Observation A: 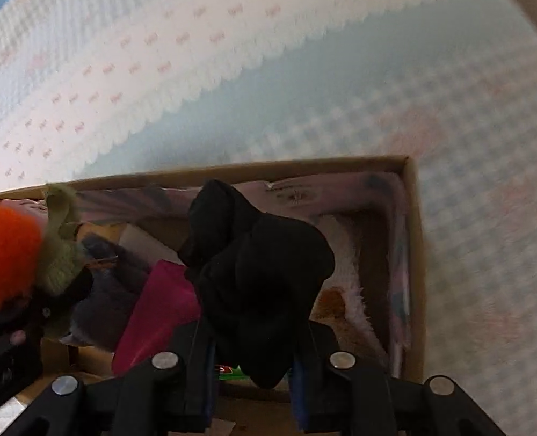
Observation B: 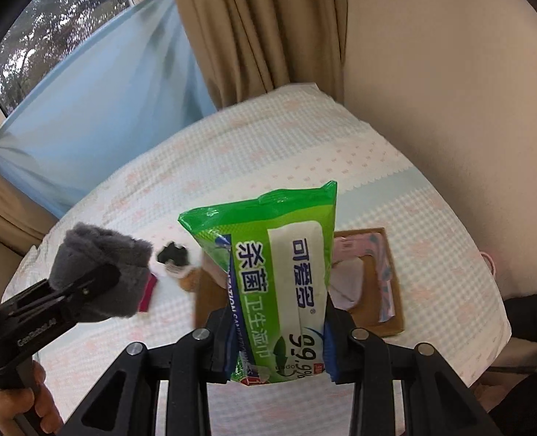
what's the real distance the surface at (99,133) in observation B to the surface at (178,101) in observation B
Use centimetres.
Around 39.5 cm.
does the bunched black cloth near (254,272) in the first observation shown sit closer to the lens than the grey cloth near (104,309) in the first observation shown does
Yes.
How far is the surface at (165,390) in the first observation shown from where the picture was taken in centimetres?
Approximately 6.9 cm.
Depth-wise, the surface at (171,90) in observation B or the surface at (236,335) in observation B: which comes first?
Closer: the surface at (236,335) in observation B
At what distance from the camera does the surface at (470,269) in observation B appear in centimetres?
Maybe 30.5 cm.
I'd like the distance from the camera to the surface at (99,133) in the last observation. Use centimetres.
74.2 cm.
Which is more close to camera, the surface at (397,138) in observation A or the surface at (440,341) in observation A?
It looks like the surface at (440,341) in observation A is nearer.
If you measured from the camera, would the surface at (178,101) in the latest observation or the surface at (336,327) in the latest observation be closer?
That's the surface at (336,327) in the latest observation.
